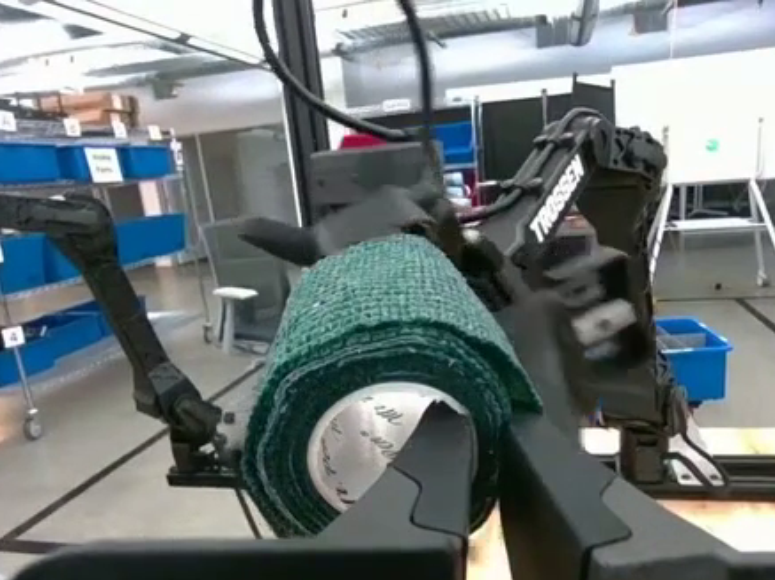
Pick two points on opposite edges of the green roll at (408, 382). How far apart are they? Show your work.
Actual size ~ 4.5 cm
Endpoints: (260, 391), (525, 376)
Size in pixels = sqrt((525 - 260)**2 + (391 - 376)**2) = 265 px
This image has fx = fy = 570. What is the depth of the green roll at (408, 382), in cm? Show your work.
Depth = focal length * actual size / size in pixels = 570 * 4.5 / 265 = 9.7 cm
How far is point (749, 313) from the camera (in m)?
3.913
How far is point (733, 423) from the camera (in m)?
2.476
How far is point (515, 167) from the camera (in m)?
4.084
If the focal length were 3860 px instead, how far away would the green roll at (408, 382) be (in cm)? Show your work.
Depth = focal length * actual size / size in pixels = 3860 * 4.5 / 265 = 65.5 cm
